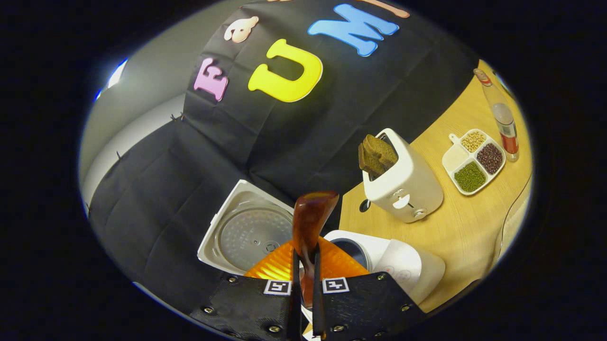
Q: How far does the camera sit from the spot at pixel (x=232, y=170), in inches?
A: The depth is 37.0 in.
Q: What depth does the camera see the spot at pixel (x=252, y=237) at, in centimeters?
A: Its depth is about 28.3 cm.
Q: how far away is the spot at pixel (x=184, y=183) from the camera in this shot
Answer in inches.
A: I'd say 30.7 in.
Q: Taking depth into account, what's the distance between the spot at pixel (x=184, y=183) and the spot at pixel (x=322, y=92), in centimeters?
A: Around 100.9 cm, point to point.
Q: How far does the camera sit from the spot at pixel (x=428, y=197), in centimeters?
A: Depth: 24.9 cm.
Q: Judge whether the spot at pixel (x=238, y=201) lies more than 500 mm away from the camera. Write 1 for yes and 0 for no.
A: 0
